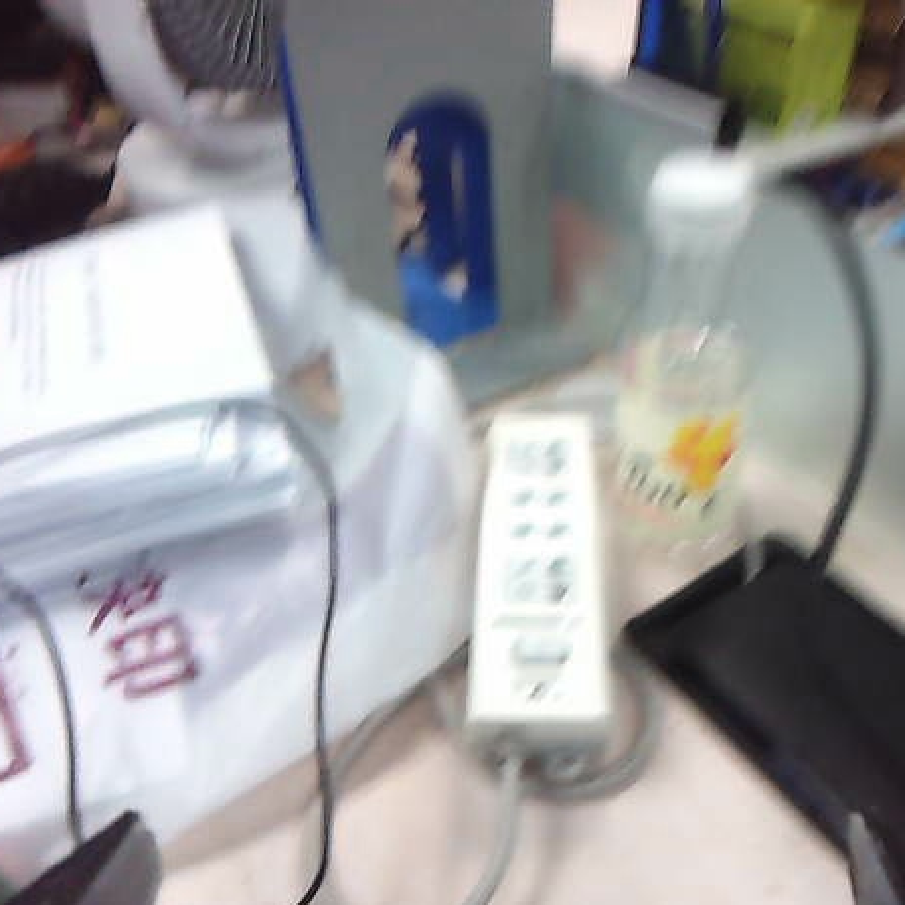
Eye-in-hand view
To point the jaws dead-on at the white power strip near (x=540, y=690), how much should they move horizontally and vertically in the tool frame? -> left by 1.2 cm, down by 17.6 cm
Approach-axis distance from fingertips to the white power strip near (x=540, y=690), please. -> 19.3 cm
